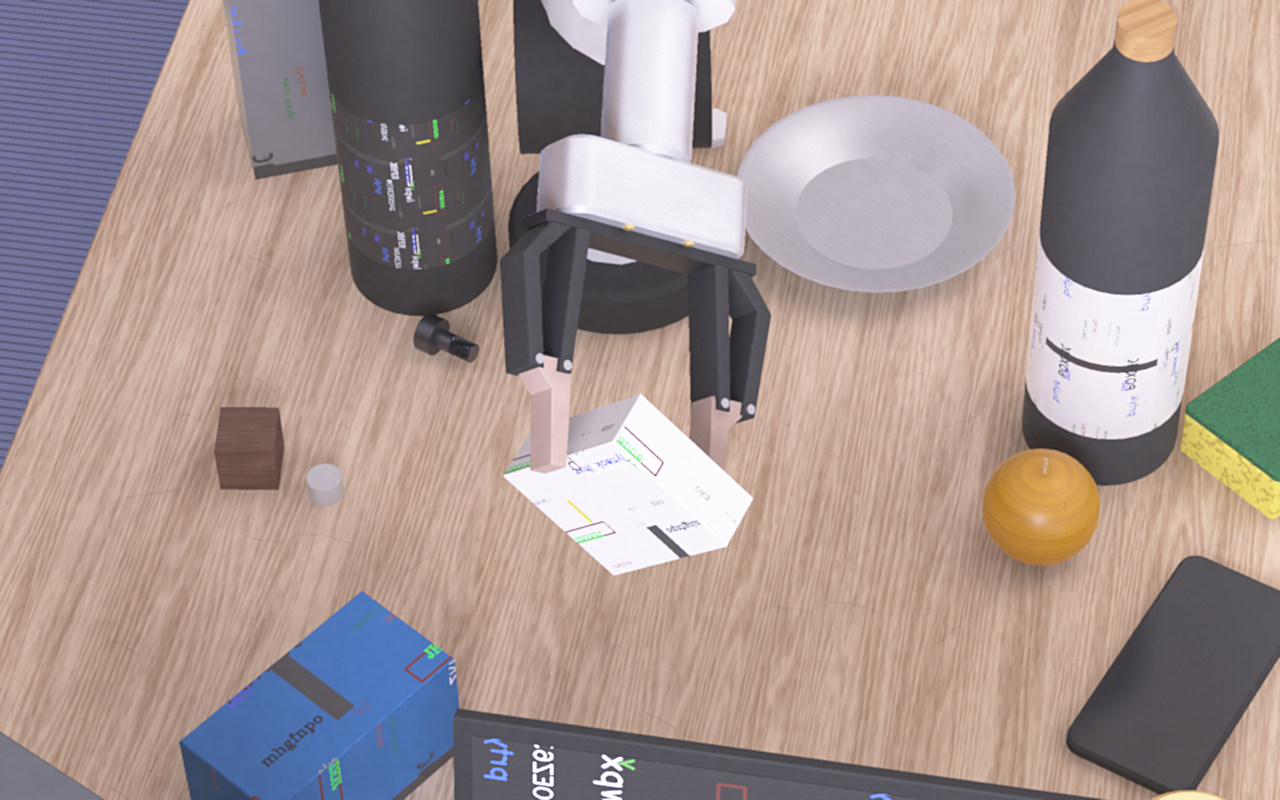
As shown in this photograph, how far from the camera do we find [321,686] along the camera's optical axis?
1764 millimetres

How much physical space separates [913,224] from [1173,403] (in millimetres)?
233

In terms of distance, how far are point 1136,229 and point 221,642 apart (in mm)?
539

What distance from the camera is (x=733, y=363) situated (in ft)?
5.364

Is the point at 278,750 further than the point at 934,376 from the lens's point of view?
No

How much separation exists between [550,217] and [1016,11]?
0.715m

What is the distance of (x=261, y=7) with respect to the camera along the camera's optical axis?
2.021 metres

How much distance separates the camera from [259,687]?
176.5cm

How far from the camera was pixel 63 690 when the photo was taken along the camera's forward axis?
6.116ft

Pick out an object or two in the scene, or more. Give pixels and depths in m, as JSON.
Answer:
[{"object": "bolt", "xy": [440, 338], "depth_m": 2.008}, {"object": "plate", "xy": [876, 193], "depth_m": 2.097}]

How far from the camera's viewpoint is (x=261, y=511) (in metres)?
1.945

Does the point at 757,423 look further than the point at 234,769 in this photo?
Yes

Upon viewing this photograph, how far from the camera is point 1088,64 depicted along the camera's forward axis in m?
2.175

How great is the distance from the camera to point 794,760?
158.2 cm

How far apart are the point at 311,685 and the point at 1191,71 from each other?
0.740 metres

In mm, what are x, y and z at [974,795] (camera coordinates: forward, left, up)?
(1569, -151, -179)

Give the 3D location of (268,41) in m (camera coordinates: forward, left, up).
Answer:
(2.042, 0.219, 0.211)
